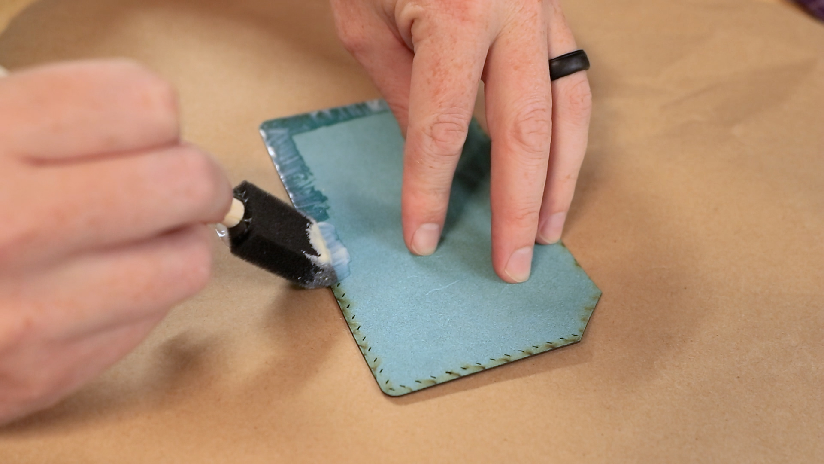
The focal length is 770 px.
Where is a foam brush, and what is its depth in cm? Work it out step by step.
Position in the image: (283, 239)
Opposite edges: (231, 209), (348, 275)
Size in pixels = √((348 - 231)² + (275 - 209)²) = 134 px
Real size ≈ 3.6 cm
Depth = focal length × real size / size in pixels = 770 × 3.6 / 134 = 20.7 cm
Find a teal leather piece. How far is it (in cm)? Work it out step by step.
Position in the image: (421, 289)
Opposite edges: (270, 120), (527, 356)
Size in pixels = √((527 - 270)² + (356 - 120)²) = 349 px
Real size ≈ 10.5 cm
Depth = focal length × real size / size in pixels = 770 × 10.5 / 349 = 23.2 cm
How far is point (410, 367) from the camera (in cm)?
20.7
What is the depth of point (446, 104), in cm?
22.0
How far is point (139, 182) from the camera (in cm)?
15.3
